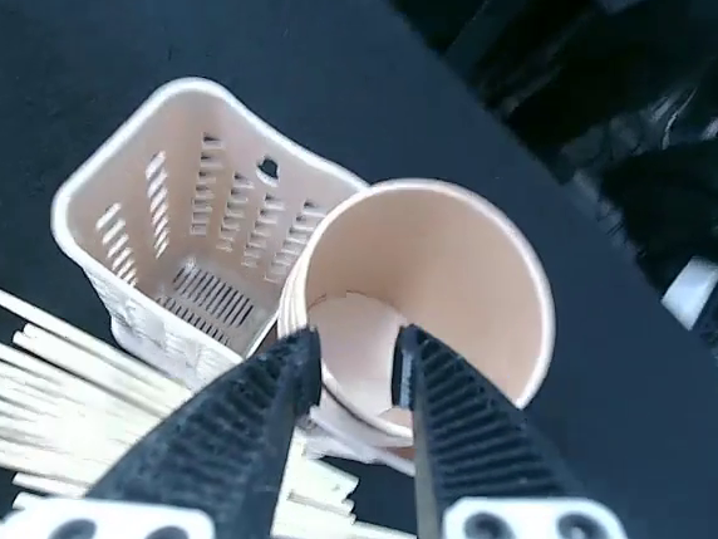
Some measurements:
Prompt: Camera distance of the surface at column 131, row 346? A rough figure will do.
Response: Its depth is about 30 centimetres.

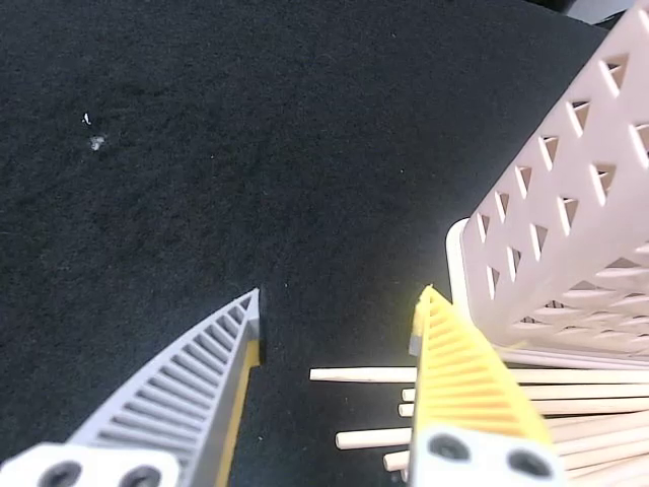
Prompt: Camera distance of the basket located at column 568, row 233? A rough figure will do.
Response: Its depth is about 14 centimetres.

